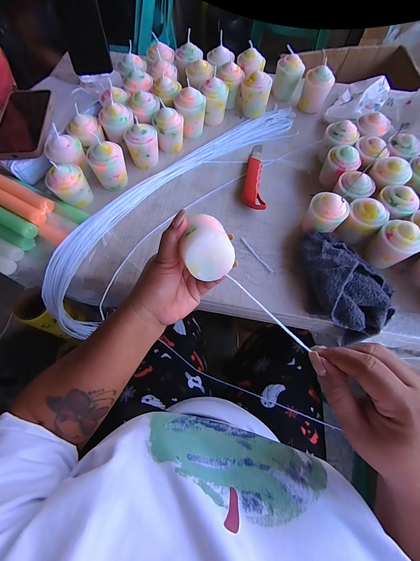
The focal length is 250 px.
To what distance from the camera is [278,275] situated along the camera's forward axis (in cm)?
40.0

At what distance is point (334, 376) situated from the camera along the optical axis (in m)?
0.197

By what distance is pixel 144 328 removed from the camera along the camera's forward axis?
0.278m

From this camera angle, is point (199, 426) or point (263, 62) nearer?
point (199, 426)

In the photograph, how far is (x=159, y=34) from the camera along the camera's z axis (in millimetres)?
1190

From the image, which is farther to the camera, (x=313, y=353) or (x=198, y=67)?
(x=198, y=67)

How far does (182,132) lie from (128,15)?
38.55 inches

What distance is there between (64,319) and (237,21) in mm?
1829

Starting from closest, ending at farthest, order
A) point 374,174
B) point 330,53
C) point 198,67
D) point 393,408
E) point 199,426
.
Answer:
point 393,408 < point 199,426 < point 374,174 < point 198,67 < point 330,53

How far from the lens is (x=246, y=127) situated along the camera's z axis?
1.723ft

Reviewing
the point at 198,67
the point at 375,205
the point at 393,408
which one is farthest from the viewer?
the point at 198,67

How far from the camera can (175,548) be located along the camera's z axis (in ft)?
0.529

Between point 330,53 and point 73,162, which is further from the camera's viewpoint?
point 330,53

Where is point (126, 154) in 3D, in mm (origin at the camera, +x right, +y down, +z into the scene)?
(-153, -231, 464)

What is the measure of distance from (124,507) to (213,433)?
0.315 feet

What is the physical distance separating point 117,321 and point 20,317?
0.525 metres

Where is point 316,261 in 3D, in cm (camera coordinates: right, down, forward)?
(15.5, -2.7, 36.8)

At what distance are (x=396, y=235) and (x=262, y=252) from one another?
0.185 metres

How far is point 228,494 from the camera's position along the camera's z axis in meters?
0.197

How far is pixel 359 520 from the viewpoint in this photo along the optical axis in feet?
0.646

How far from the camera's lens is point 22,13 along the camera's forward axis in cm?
96.5

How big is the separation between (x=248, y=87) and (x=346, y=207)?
1.034 feet

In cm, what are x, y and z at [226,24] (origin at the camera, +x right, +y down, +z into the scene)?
(9.1, -141.0, 139.7)
